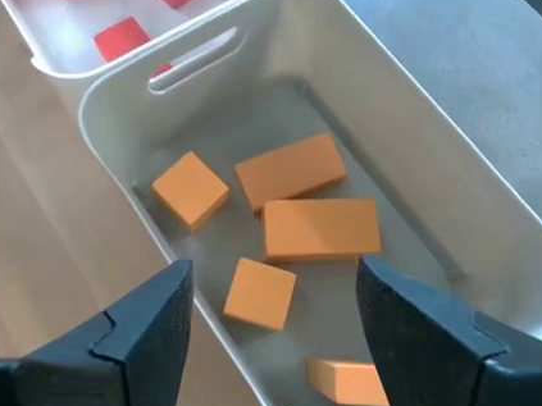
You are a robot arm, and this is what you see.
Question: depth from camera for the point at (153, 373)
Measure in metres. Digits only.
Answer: 0.070

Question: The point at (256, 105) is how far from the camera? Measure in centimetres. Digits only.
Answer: 26.8

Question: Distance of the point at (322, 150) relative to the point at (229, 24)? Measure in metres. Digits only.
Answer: 0.087

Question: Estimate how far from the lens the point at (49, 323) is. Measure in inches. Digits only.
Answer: 8.8

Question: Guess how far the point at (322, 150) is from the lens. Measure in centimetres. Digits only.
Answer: 24.7

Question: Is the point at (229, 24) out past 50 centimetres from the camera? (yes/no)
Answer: no

